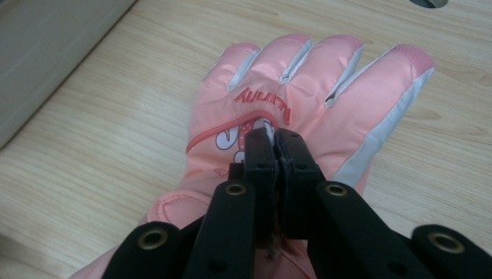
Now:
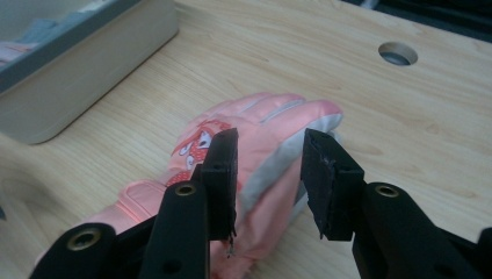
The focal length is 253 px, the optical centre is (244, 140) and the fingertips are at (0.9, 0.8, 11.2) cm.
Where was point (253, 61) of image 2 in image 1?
[259, 15]
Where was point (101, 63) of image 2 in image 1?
[52, 31]
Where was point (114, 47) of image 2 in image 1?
[67, 5]
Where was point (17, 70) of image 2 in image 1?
out of view
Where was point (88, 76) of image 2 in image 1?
[36, 52]
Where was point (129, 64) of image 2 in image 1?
[93, 32]
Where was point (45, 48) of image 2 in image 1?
out of view
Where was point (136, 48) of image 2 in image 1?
[99, 7]
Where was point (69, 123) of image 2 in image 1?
[20, 126]
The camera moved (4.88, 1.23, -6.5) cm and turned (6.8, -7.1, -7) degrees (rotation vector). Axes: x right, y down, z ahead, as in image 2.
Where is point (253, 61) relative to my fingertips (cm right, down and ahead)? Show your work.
Same point in image 1: (259, 15)
Lens distortion: small
Without the rotation = (259, 15) rotated by (-6.8, 7.1, 7) degrees = (302, 53)
Parallax in x = 302 - 253 = 49 px
Pixels from centre = 302 - 244 = 58 px
Depth = (focal length * move right - pixels from centre * move ahead) / parallax = (253 * 4.88 - 58 * (-6.5)) / 49 = (1234.64 - (-377)) / 49 = 1611.64 / 49 = 32.9 cm
Right of the camera = (x - centre x) * depth / focal length = (253 - 244) * 32.9 / 253 = 1.2 cm
Down from the camera = (y - centre y) * depth / focal length = (61 - 140) * 32.9 / 253 = -10.3 cm
From the fingertips = (right, down, depth) - fingertips = (1.2, -10.3, 32.9) - (0.9, 0.8, 11.2) = (0.3, -11.1, 21.7) cm
Is that point where the fingertips would close? no
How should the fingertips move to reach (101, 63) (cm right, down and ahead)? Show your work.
Same point in image 1: (52, 31)
Lens distortion: small
Without the rotation = (52, 31) rotated by (-6.8, 7.1, 7) degrees = (115, 54)
Parallax in x = 115 - 101 = 14 px
Pixels from centre = 115 - 244 = -129 px
Depth = (focal length * move right - pixels from centre * move ahead) / parallax = (253 * 4.88 - (-129) * (-6.5)) / 14 = (1234.64 - 838.5) / 14 = 396.14 / 14 = 28.3 cm
Right of the camera ~ -16.2 cm
Down from the camera ~ -8.7 cm
From the fingertips = (right, down, depth) - fingertips = (-16.2, -8.7, 28.3) - (0.9, 0.8, 11.2) = (-17.1, -9.5, 17.1) cm
Is that point where the fingertips would close? no
